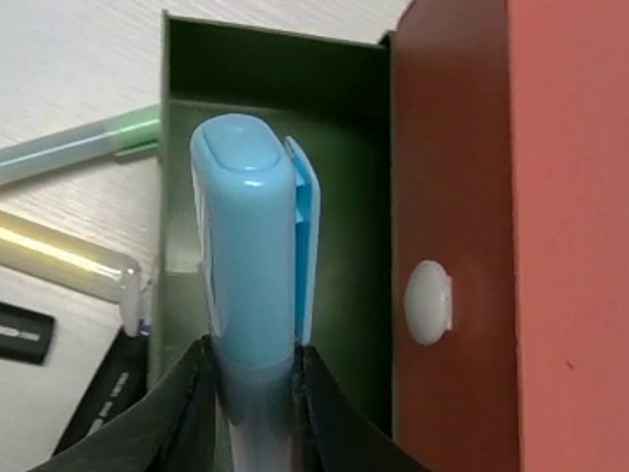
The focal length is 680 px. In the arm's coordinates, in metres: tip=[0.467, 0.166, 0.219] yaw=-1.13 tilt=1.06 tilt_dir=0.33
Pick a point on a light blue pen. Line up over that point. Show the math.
Light blue pen: pixel (255, 183)
Going straight down, the gripper lands at: (256, 362)
Offset right in the image ~ -0.008 m
Offset up in the image ~ 0.025 m
Image right, in the arm's axes = (cos(yaw), sin(yaw)) = (cos(-1.13), sin(-1.13)) = (0.427, -0.904)
Image up, in the arm's axes = (-sin(yaw), cos(yaw)) = (0.904, 0.427)
Move = offset right * image right + offset up * image up = -0.008 * (0.427, -0.904) + 0.025 * (0.904, 0.427) = (0.019, 0.018) m
New position = tip + move = (0.467, 0.166) + (0.019, 0.018) = (0.486, 0.184) m
Distance to move = sqrt(0.019**2 + 0.018**2) = 0.026 m
Lined up before moving (within 0.02 m)? 0.026 >= 0.02, so no
